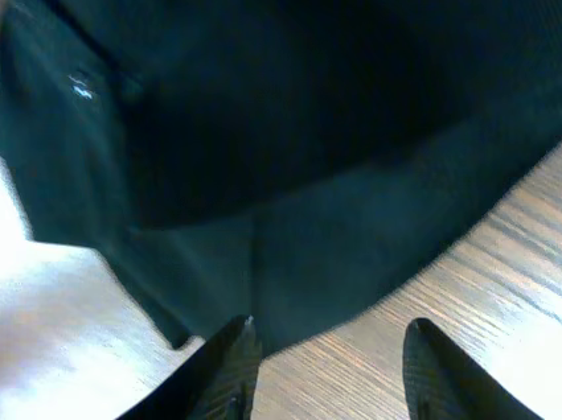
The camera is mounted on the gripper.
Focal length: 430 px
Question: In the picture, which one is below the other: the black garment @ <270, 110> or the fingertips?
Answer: The fingertips.

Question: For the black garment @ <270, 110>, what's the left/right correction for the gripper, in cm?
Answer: 2 cm to the left.

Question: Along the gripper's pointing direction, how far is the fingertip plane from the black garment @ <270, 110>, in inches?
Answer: About 3 in.

